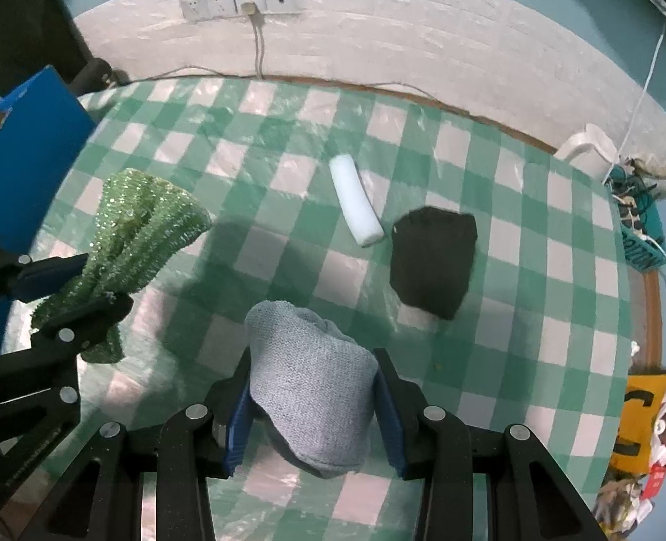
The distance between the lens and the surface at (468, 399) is 17.6 cm.
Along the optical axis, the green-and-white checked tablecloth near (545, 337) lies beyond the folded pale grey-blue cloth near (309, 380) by 10.0 cm.
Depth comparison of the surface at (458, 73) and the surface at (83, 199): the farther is the surface at (458, 73).
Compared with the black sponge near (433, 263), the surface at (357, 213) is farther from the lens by 3.0 cm.
